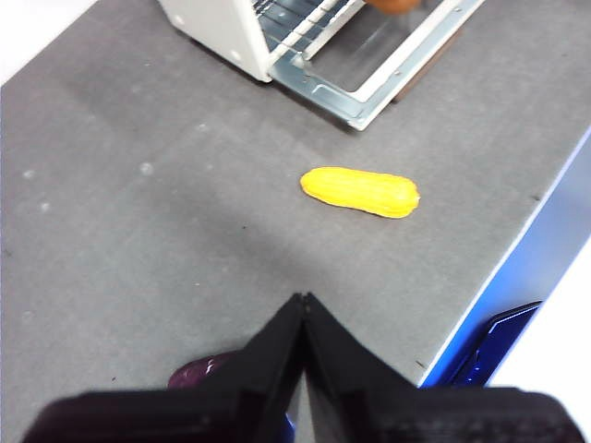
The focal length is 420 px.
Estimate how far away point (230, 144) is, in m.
0.56
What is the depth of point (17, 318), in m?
0.52
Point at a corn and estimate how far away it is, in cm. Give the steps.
Location: (389, 196)
Opposite edges: (301, 178), (417, 201)
Size in the image = sqrt((417 - 301)**2 + (201 - 178)**2) = 118 px
Real size ~ 13.5 cm
Depth = focal length * real size / size in the image = 420 * 13.5 / 118 = 48.1 cm
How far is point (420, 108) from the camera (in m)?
0.53
